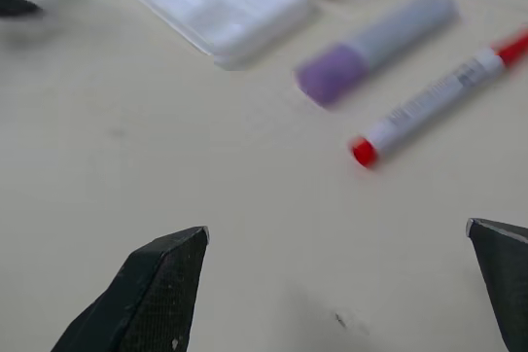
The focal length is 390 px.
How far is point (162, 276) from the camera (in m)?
0.07
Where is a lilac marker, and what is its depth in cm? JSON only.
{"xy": [330, 76], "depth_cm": 22.7}
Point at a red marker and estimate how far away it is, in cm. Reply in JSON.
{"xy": [489, 61], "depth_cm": 21.1}
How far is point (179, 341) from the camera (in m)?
0.08
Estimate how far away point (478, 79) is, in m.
0.21
